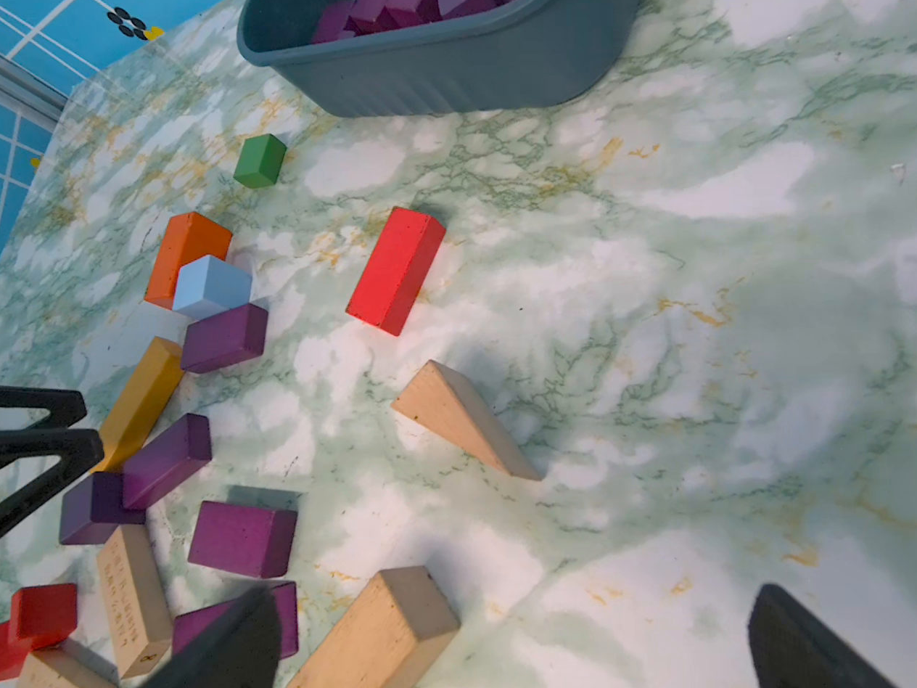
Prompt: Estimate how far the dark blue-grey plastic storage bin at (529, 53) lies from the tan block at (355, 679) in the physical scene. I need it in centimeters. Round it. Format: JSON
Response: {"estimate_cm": 24}

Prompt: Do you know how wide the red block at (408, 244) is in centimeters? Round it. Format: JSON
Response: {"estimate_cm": 3}

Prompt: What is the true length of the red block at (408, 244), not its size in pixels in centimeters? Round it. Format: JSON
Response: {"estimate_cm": 6}

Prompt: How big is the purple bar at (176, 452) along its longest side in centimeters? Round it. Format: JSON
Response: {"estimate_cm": 7}

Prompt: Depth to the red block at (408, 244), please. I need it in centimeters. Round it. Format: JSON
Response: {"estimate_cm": 25}

